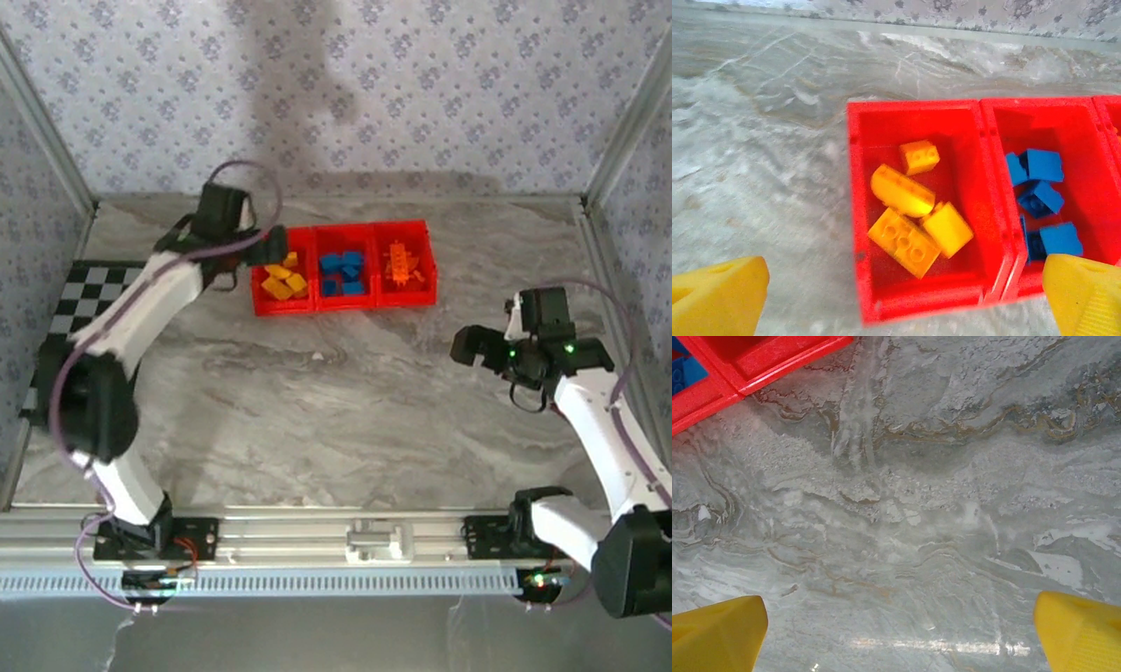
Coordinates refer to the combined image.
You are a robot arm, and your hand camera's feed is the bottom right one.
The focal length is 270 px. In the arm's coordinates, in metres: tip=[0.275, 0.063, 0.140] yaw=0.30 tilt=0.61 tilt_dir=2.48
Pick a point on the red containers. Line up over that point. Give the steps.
Red containers: at (763, 357)
Where the gripper would land: (960, 556)
Gap right in the picture ~ -0.151 m
Gap up in the picture ~ 0.168 m
Picture right, in the arm's axes = (cos(yaw), sin(yaw)) = (cos(0.30), sin(0.30)) = (0.955, 0.296)
Picture up, in the arm's axes = (-sin(yaw), cos(yaw)) = (-0.296, 0.955)
Move = gap right * picture right + gap up * picture up = -0.151 * (0.955, 0.296) + 0.168 * (-0.296, 0.955) = (-0.194, 0.116) m
Goal = tip + move = (0.275, 0.063) + (-0.194, 0.116) = (0.081, 0.179) m
Distance to move = sqrt((-0.194)**2 + 0.116**2) = 0.226 m
Lined up before moving (within 0.02 m)? 0.226 >= 0.02, so no
